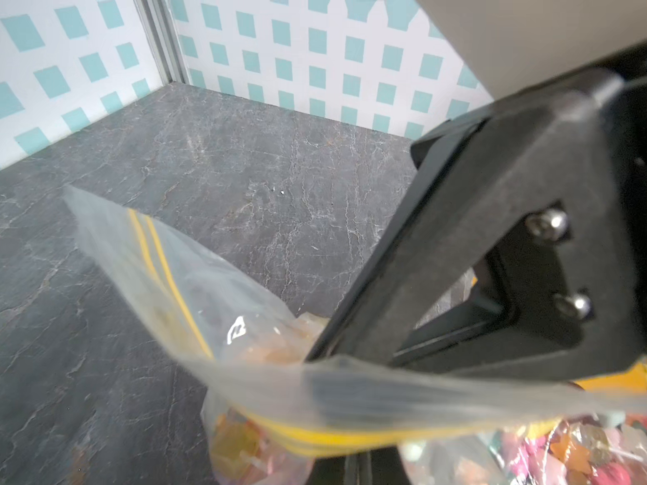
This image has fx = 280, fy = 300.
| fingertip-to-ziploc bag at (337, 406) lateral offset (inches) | 0.2 left |
